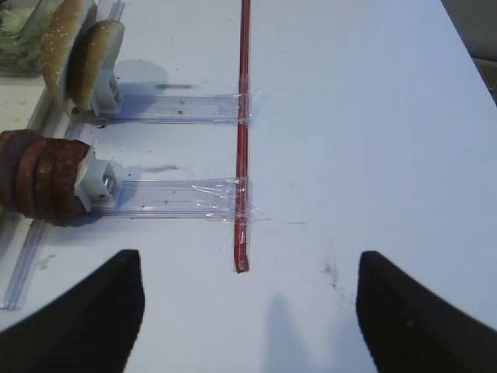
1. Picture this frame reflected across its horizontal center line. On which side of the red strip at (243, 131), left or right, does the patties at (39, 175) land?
left
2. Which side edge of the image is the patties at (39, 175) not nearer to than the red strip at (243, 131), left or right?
right
